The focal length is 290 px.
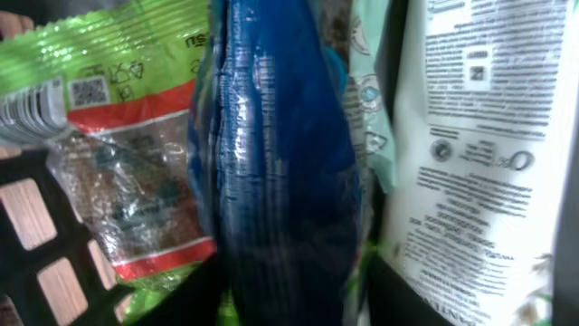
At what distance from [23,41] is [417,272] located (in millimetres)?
152

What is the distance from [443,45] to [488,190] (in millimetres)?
49

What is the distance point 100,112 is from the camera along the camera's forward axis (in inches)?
3.53

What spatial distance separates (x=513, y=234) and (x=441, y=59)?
0.200 ft

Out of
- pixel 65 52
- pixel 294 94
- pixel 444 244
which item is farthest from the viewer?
pixel 444 244

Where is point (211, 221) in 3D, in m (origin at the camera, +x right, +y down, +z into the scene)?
(-0.021, 0.015, 0.077)

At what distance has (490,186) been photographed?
0.094 m

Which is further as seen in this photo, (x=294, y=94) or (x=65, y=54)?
(x=65, y=54)

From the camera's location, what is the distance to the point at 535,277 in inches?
3.80

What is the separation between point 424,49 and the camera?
10.0 cm

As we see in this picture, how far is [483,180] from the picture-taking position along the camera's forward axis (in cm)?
9.5

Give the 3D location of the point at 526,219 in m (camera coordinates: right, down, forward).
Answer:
(0.073, 0.017, 0.090)

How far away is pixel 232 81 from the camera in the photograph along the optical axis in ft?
0.207

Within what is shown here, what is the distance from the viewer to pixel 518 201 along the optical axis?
9.0cm

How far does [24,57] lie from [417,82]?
0.124 m

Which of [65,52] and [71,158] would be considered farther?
[71,158]

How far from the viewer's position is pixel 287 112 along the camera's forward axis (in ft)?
0.207

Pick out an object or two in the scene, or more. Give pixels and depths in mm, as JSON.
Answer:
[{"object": "white printed pouch", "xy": [479, 155], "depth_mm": 94}, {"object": "glossy blue packet", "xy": [281, 163], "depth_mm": 64}]
